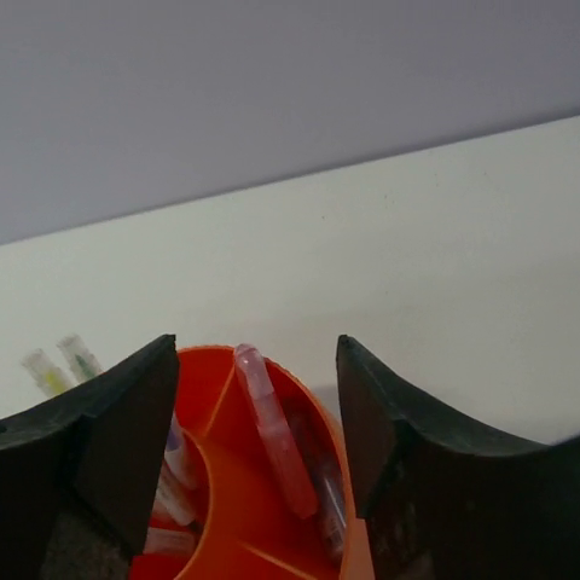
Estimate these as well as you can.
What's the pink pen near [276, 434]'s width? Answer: 0.5 inches.
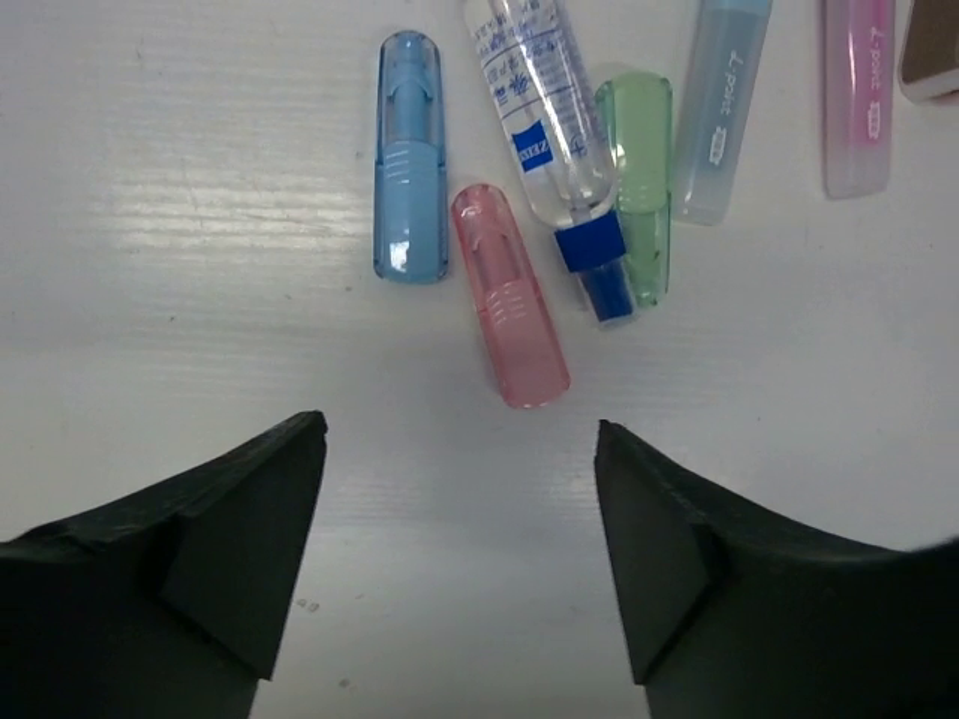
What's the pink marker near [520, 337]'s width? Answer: 1.0 inches.
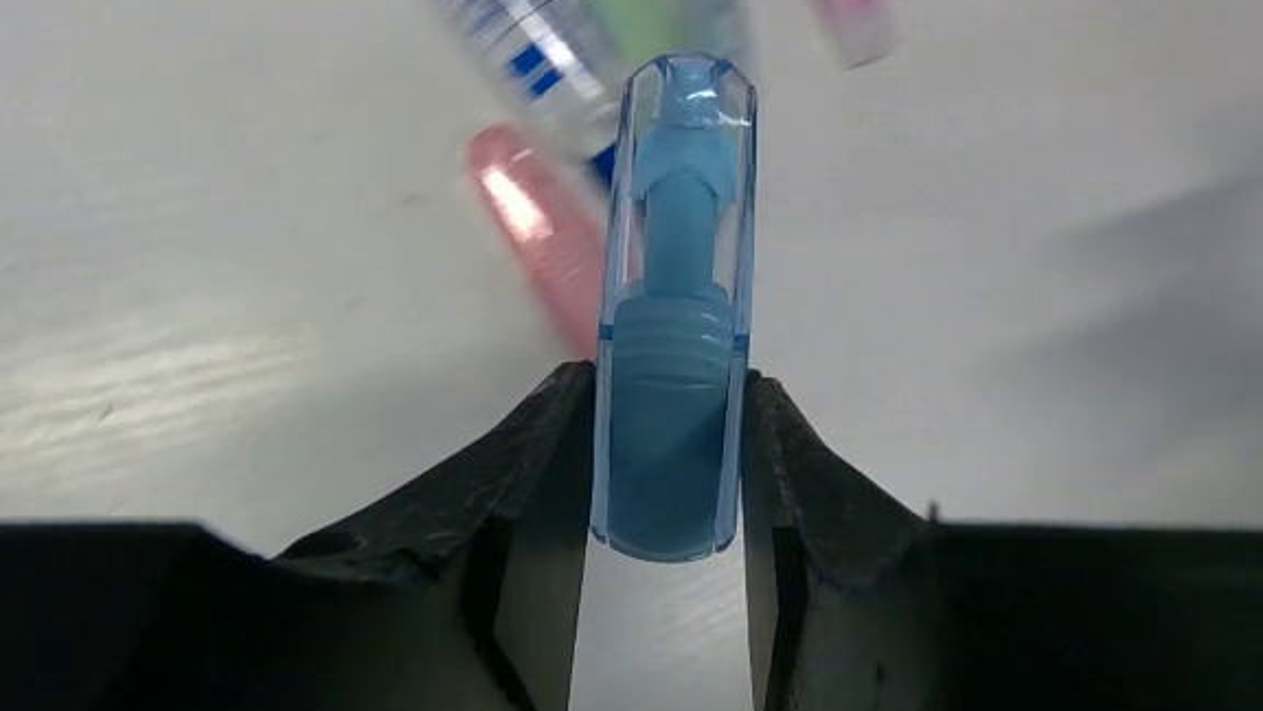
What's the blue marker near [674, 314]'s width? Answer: 1.0 inches.
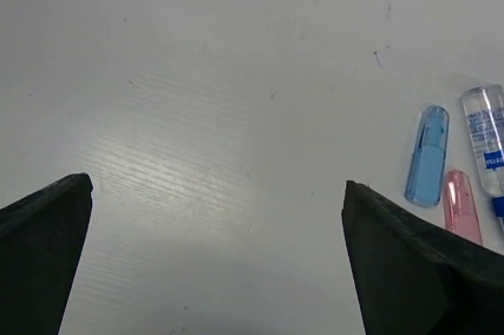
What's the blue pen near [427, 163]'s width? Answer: 1.0 inches.
